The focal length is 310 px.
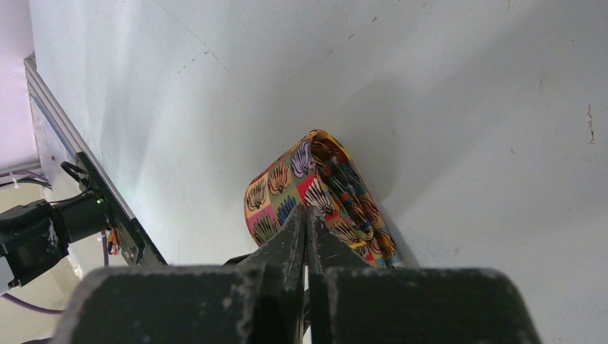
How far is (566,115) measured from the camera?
12.0 cm

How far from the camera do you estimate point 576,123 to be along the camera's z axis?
0.12 metres

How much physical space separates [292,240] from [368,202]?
0.325ft

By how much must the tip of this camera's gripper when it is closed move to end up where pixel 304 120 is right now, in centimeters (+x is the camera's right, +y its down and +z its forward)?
(-0.1, -5.2, 5.2)

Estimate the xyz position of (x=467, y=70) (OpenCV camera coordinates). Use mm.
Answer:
(72, -45, 137)

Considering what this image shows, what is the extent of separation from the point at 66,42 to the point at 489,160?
0.51 m

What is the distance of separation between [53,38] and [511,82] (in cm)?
55.4

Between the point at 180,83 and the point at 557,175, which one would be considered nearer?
the point at 557,175

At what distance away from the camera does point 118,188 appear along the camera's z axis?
452 mm

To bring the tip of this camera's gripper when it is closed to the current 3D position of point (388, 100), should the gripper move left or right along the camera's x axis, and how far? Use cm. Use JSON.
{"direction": "right", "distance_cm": 4.4}

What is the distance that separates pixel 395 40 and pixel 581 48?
0.07 m

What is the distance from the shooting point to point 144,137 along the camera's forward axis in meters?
0.35

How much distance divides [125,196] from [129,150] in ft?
0.31

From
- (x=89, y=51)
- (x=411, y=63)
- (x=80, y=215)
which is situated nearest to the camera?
(x=411, y=63)

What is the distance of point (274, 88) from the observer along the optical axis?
209 millimetres

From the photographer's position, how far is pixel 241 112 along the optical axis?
0.774 ft

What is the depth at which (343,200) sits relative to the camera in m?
0.18

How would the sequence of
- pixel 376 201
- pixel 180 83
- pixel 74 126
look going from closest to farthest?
1. pixel 376 201
2. pixel 180 83
3. pixel 74 126

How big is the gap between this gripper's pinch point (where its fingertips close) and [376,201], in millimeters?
57

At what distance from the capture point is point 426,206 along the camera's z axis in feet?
0.55

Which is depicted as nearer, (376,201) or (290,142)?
(376,201)

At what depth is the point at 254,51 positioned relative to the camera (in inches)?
8.25

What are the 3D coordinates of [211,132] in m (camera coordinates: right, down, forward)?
(-0.082, -0.034, 0.268)

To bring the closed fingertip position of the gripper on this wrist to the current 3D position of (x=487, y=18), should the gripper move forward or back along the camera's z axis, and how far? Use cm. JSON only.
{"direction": "back", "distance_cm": 2.3}

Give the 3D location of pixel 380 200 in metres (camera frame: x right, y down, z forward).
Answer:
(0.044, 0.017, 0.185)

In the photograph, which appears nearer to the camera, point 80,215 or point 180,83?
point 180,83
